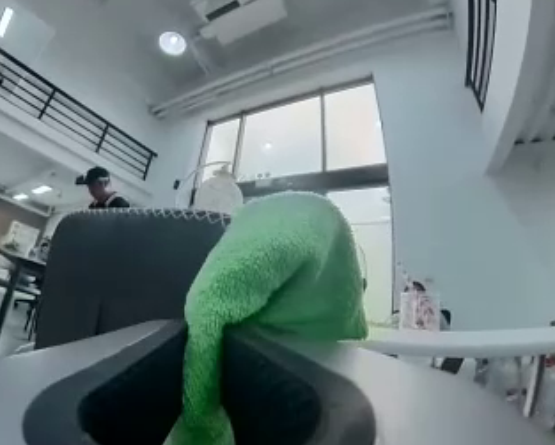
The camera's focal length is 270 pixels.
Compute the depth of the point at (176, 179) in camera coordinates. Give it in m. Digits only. 5.13
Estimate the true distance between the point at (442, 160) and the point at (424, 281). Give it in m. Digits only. 1.50
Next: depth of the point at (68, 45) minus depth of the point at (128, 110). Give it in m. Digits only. -1.45
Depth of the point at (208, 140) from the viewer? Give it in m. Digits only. 5.68
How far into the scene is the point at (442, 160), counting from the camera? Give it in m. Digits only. 3.32
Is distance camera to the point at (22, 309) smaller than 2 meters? nope
